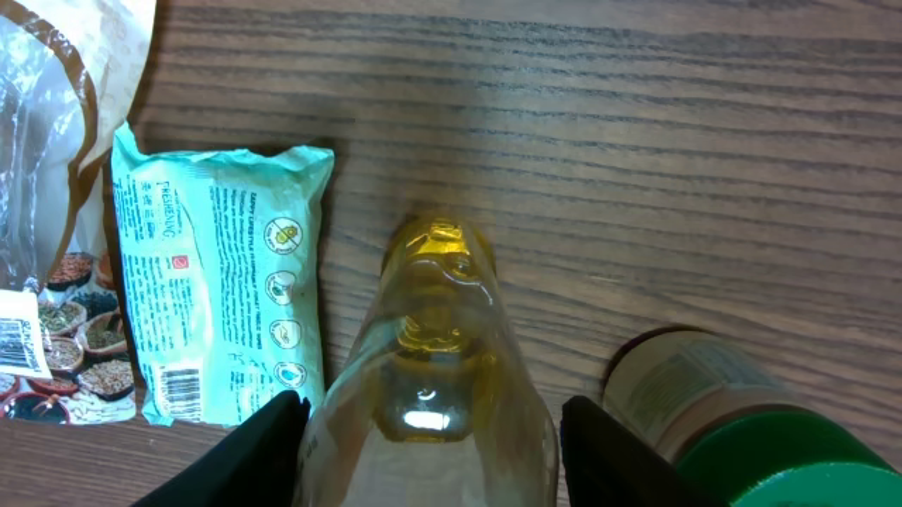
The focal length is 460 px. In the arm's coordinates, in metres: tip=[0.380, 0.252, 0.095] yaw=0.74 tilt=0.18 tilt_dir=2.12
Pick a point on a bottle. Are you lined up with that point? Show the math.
Bottle: pixel (753, 448)
Spot straight below the gripper: (439, 274)
Gap right in the image ~ 0.088 m
Gap up in the image ~ -0.029 m
Image right, in the arm's axes = (cos(yaw), sin(yaw)) = (cos(0.74), sin(0.74)) = (0.738, 0.674)
Image up, in the arm's axes = (-sin(yaw), cos(yaw)) = (-0.674, 0.738)
Move = gap right * image right + gap up * image up = 0.088 * (0.738, 0.674) + (-0.029) * (-0.674, 0.738) = (0.084, 0.038) m
Target = tip + move = (0.380, 0.252) + (0.084, 0.038) = (0.464, 0.290) m
Length of the move = sqrt(0.084**2 + 0.038**2) = 0.092 m
Lined up (within 0.02 m)? 0.092 >= 0.02, so no
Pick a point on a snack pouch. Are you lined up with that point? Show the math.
Snack pouch: pixel (217, 209)
Spot straight below the gripper: (439, 274)
Gap right in the image ~ -0.076 m
Gap up in the image ~ 0.032 m
Image right, in the arm's axes = (cos(yaw), sin(yaw)) = (cos(0.74), sin(0.74)) = (0.738, 0.674)
Image up, in the arm's axes = (-sin(yaw), cos(yaw)) = (-0.674, 0.738)
Move = gap right * image right + gap up * image up = -0.076 * (0.738, 0.674) + 0.032 * (-0.674, 0.738) = (-0.078, -0.028) m
Target = tip + move = (0.380, 0.252) + (-0.078, -0.028) = (0.302, 0.224) m
Length of the move = sqrt((-0.078)**2 + (-0.028)**2) = 0.083 m
Lined up (within 0.02 m)? 0.083 >= 0.02, so no
